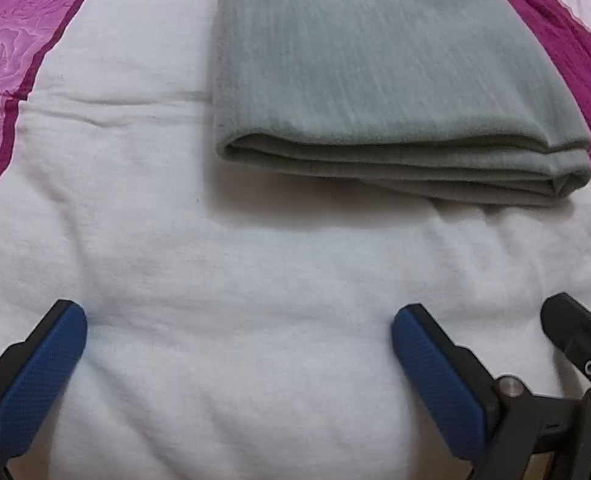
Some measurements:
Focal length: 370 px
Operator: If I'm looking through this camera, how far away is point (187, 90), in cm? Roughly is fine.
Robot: 13 centimetres
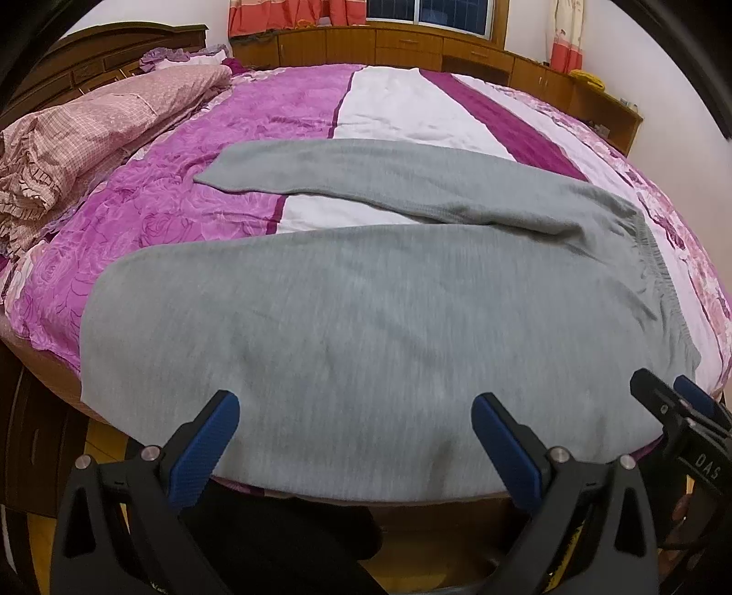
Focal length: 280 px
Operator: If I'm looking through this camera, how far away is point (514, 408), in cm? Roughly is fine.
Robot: 13 centimetres
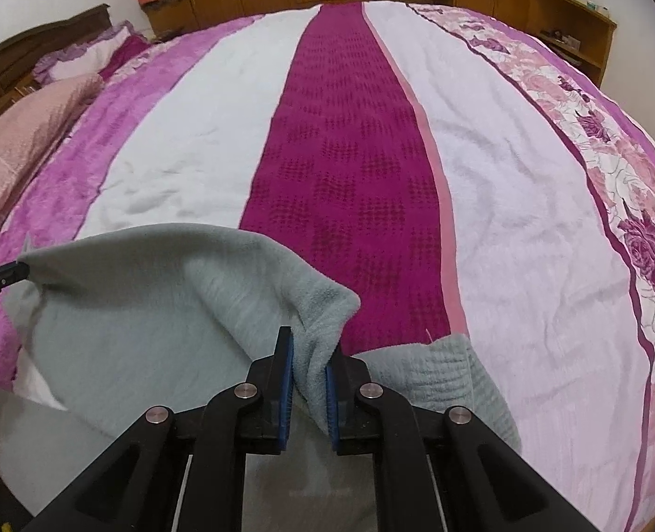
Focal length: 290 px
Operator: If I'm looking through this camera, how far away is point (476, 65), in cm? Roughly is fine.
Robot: 37 centimetres
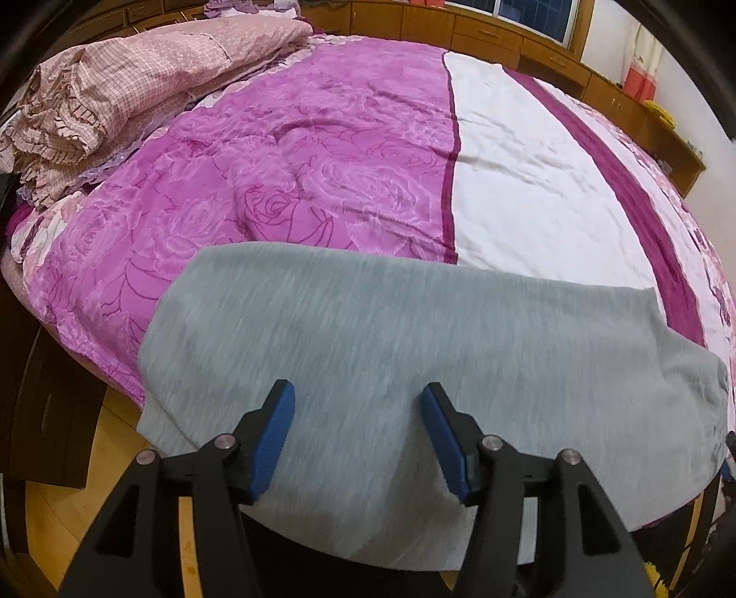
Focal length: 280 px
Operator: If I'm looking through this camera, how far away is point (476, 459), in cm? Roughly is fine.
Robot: 7 centimetres
